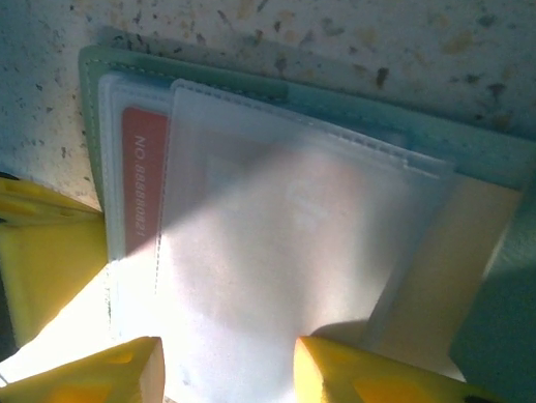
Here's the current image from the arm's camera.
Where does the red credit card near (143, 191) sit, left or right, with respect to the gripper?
left

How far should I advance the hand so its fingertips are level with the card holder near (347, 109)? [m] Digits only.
0.008

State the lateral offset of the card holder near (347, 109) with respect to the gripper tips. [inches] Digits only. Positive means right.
0.8

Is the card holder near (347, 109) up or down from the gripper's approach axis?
up

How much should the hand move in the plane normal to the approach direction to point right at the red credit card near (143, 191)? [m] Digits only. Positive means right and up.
[-0.022, 0.031]

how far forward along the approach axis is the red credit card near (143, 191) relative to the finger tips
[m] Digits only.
0.024

